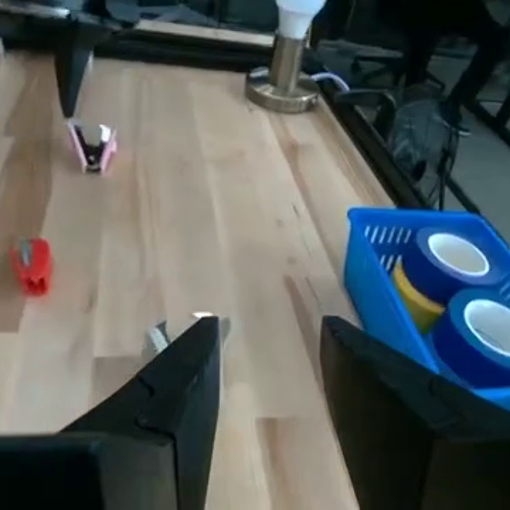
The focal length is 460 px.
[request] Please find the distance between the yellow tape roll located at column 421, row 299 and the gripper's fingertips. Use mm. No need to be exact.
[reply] 239 millimetres
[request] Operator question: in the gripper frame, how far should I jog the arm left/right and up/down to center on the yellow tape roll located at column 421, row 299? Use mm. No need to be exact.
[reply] right 120 millimetres, then down 84 millimetres
